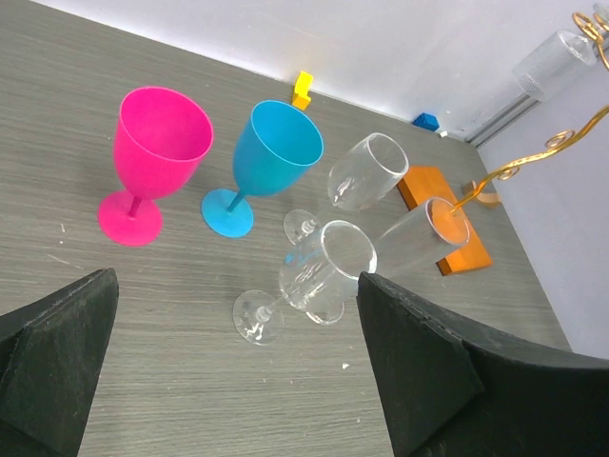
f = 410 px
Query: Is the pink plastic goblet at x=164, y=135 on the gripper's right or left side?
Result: Left
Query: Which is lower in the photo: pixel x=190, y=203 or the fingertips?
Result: The fingertips
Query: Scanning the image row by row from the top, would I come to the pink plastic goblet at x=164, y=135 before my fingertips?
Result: Yes
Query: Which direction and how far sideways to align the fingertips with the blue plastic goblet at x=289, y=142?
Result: Right 0.056 m
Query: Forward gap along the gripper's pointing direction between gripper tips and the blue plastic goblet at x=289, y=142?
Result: 0.292 m
